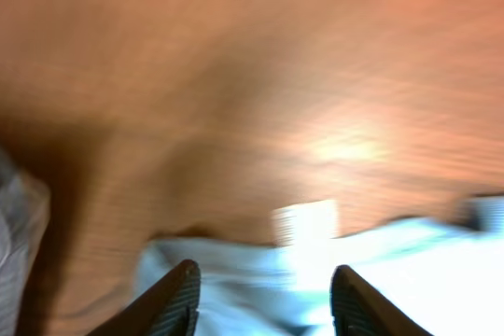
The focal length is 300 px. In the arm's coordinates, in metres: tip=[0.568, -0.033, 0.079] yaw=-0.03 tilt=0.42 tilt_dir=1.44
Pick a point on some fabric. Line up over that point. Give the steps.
Fabric: pixel (473, 281)
Spot straight below the gripper: (260, 222)
Gap right in the picture: about 0.129 m
Gap up in the picture: about -0.036 m
Picture right, in the arm's axes = (cos(yaw), sin(yaw)) = (cos(-0.03), sin(-0.03)) = (1.000, -0.030)
Picture up, in the arm's axes = (-sin(yaw), cos(yaw)) = (0.030, 1.000)
Move = gap right * picture right + gap up * picture up = 0.129 * (1.000, -0.030) + (-0.036) * (0.030, 1.000) = (0.128, -0.040) m
New position = tip + move = (0.568, -0.033) + (0.128, -0.040) = (0.696, -0.073) m
Length of the move = sqrt(0.128^2 + (-0.040)^2) = 0.134 m
Lined up already (within 0.02 m)? 0.134 >= 0.02, so no
